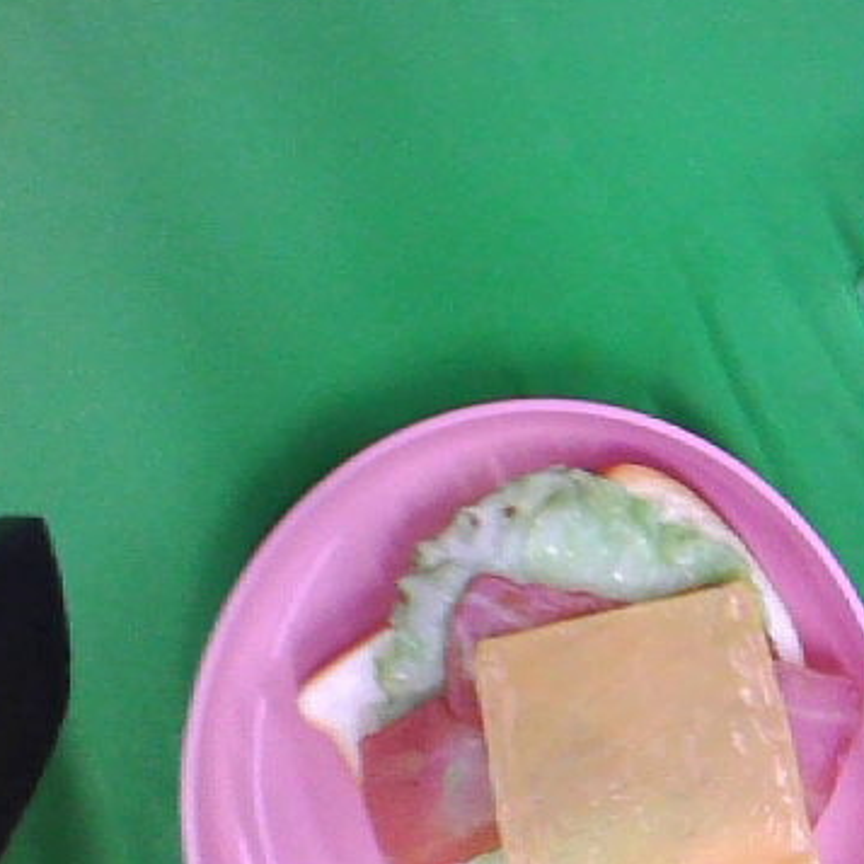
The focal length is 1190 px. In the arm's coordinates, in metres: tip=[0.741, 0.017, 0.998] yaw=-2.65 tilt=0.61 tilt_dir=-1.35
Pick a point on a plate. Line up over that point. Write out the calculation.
Plate: at (277, 838)
Where the gripper would land: (368, 559)
Gap right in the picture ≈ -0.022 m
Gap up in the picture ≈ -0.077 m
Picture right, in the arm's axes = (cos(yaw), sin(yaw)) = (cos(-2.65), sin(-2.65)) = (-0.882, -0.472)
Picture up, in the arm's axes = (-sin(yaw), cos(yaw)) = (0.472, -0.882)
Move = gap right × picture right + gap up × picture up = -0.022 × (-0.882, -0.472) + (-0.077) × (0.472, -0.882) = (-0.017, 0.078) m
Goal = tip + move = (0.741, 0.017) + (-0.017, 0.078) = (0.724, 0.095) m
Distance to move = √((-0.017)² + 0.078²) = 0.080 m
Already lined up (within 0.02 m)? 0.080 ≥ 0.02, so no
